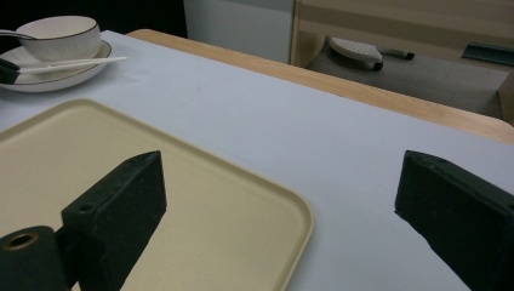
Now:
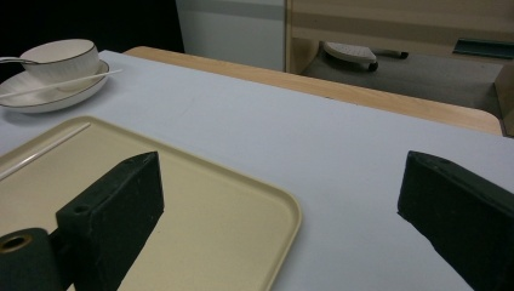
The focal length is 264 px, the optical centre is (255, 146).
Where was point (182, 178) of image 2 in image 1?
[186, 173]
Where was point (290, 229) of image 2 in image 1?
[301, 235]
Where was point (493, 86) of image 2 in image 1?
[497, 94]
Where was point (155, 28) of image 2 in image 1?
[159, 11]
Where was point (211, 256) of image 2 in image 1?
[216, 260]
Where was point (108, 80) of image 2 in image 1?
[110, 62]
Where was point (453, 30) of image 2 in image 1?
[465, 34]
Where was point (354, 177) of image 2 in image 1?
[368, 182]
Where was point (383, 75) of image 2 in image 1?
[388, 76]
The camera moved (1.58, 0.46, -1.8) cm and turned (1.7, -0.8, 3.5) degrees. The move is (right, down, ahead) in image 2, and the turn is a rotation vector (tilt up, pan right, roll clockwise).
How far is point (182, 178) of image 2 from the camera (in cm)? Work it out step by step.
In image 1: (186, 173)
Lens distortion: small
With the camera's turn undone = (186, 173) rotated by (-1.7, 0.8, -3.5) degrees = (192, 185)
Shift in x = 192 - 182 = 10 px
Pixels from centre = 192 - 255 = -63 px
Depth = (focal length · move right - pixels from centre · move ahead) / shift = (264 · 1.58 - (-63) · (-1.8)) / 10 = (417.12 - 113.4) / 10 = 303.72 / 10 = 30.4 cm
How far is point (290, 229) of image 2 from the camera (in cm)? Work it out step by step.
In image 1: (301, 235)
Lens distortion: small
With the camera's turn undone = (301, 235) rotated by (-1.7, 0.8, -3.5) degrees = (311, 241)
Shift in x = 311 - 290 = 21 px
Pixels from centre = 311 - 255 = 56 px
Depth = (focal length · move right - pixels from centre · move ahead) / shift = (264 · 1.58 - 56 · (-1.8)) / 21 = (417.12 - (-100.8)) / 21 = 517.92 / 21 = 24.7 cm
